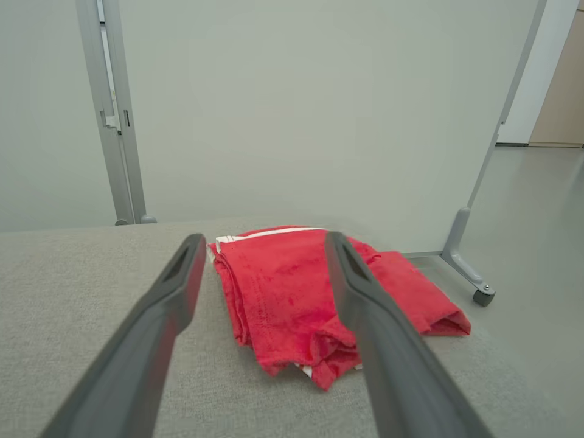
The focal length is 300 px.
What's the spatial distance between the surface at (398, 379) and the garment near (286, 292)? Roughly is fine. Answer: 20 centimeters.
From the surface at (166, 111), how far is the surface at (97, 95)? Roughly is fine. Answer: 14 centimeters.
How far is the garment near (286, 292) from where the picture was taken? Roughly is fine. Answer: 26 centimeters.
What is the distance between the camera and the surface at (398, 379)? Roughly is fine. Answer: 6 centimeters.
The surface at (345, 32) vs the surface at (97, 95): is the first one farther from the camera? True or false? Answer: True.
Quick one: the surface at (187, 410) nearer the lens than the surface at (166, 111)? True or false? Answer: True.
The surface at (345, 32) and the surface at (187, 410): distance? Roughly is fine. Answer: 70 centimeters.
